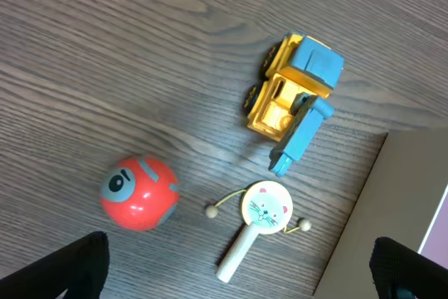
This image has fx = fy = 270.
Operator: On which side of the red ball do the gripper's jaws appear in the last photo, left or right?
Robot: Right.
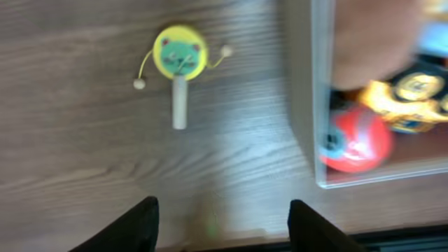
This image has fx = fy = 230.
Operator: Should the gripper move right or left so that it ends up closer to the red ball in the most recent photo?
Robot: Right.
